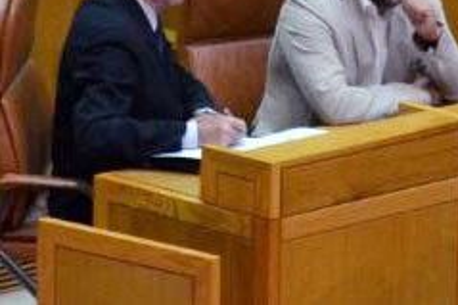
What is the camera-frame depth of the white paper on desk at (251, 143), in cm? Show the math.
Edge pixels: (158, 158), (325, 127)
Physical size across the view ≈ 31.0 cm
Size in pixels = √((325 − 158)² + (158 − 127)²) = 170 px
Focal length ≈ 5110 px
Distance = focal length × physical size ÷ size in pixels = 5110 × 31.0 ÷ 170 = 931.8 cm
